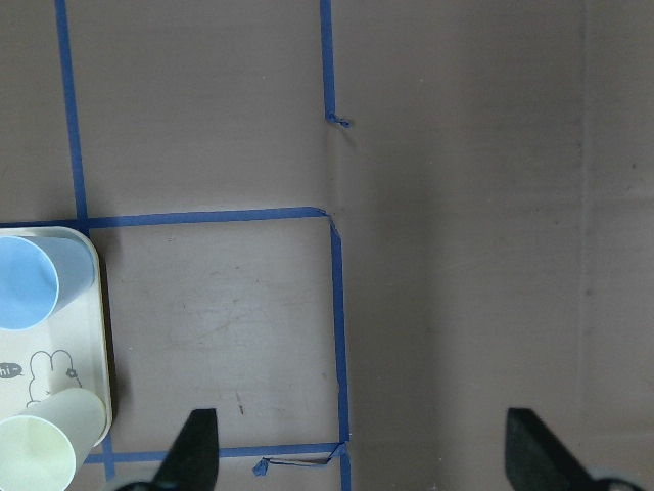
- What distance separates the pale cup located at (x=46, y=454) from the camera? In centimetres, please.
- 44.1 centimetres
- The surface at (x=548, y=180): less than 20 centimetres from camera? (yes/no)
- No
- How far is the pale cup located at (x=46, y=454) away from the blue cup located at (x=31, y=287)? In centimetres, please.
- 15.7 centimetres
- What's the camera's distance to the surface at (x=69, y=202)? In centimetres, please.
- 45.1 centimetres
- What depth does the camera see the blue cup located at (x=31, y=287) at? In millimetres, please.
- 443 millimetres
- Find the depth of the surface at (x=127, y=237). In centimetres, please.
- 45.6 centimetres
